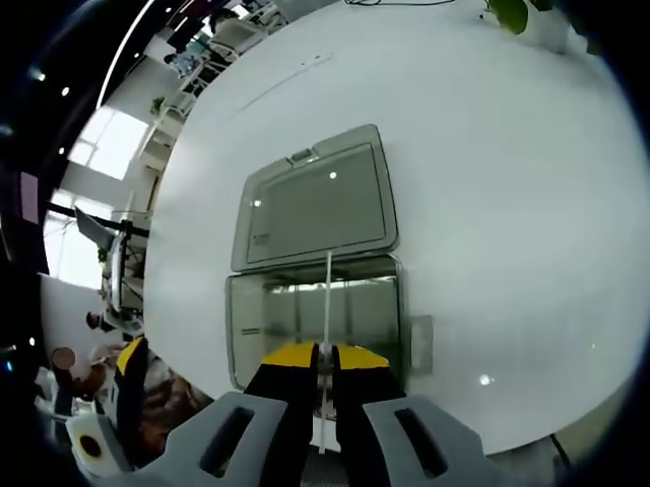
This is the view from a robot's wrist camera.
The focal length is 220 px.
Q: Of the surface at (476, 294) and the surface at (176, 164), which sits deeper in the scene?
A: the surface at (176, 164)
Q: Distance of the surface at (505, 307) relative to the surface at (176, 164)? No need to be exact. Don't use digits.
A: eighty-four centimetres
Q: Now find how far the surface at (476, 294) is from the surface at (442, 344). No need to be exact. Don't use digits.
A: four centimetres
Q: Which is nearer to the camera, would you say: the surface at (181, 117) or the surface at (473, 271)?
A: the surface at (473, 271)
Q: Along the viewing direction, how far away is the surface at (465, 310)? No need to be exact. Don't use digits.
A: thirteen centimetres
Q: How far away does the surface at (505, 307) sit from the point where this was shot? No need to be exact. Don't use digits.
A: eleven centimetres
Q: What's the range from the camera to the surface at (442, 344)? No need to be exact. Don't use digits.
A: thirteen centimetres
